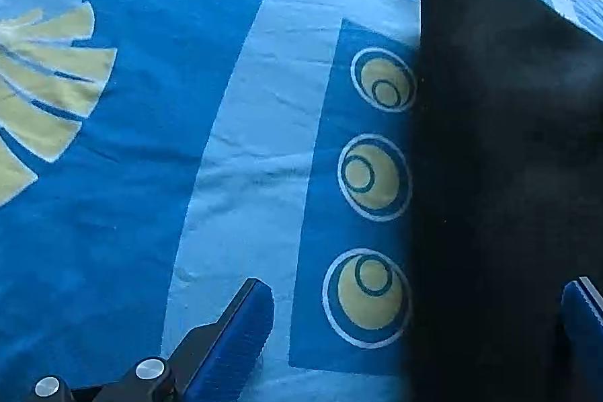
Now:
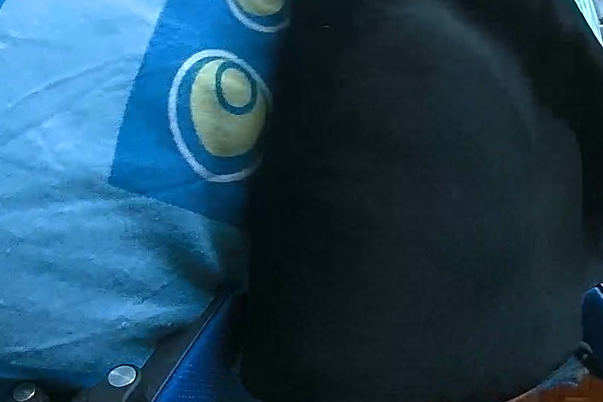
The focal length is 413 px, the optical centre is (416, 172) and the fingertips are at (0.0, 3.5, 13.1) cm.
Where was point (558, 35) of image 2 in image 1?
out of view
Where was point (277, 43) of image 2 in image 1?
[401, 227]
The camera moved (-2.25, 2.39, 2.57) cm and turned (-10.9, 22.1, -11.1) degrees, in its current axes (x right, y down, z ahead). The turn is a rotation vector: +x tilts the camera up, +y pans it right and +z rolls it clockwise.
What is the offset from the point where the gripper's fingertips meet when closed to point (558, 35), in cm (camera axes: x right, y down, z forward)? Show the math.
Same point in image 1: out of view, so can't triangulate
Depth ≈ 18.0 cm
Right of the camera ≈ 6.7 cm
Down from the camera ≈ -6.5 cm
From the fingertips = (right, down, depth) − fingertips = (6.7, -6.5, 18.0) − (0.0, 3.5, 13.1) = (6.7, -10.0, 4.9) cm
Between the fingers? no
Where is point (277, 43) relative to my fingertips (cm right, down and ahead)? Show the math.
Same point in image 1: (401, 227)
Lens distortion: too large to triangulate
Depth ≈ 11.5 cm
Right of the camera ≈ -4.2 cm
Down from the camera ≈ -3.9 cm
From the fingertips = (right, down, depth) − fingertips = (-4.2, -3.9, 11.5) − (0.0, 3.5, 13.1) = (-4.2, -7.4, -1.6) cm
Between the fingers? no
